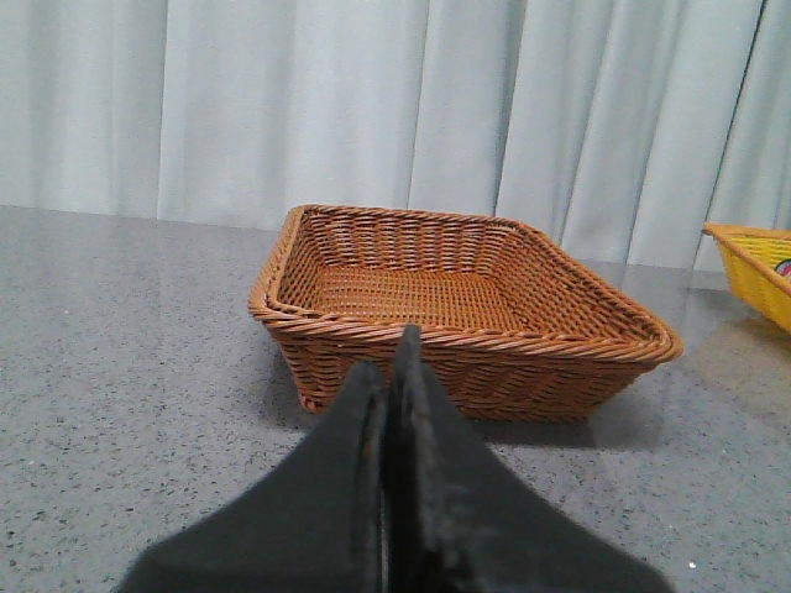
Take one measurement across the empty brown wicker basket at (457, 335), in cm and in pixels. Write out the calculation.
Physical span ≈ 24.1 cm
Opposite edges: (248, 305), (667, 323)
Span in pixels = √((667 - 248)² + (323 - 305)²) = 419 px
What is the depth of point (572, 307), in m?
0.450
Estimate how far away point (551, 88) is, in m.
0.747
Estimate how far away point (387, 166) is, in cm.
77.2
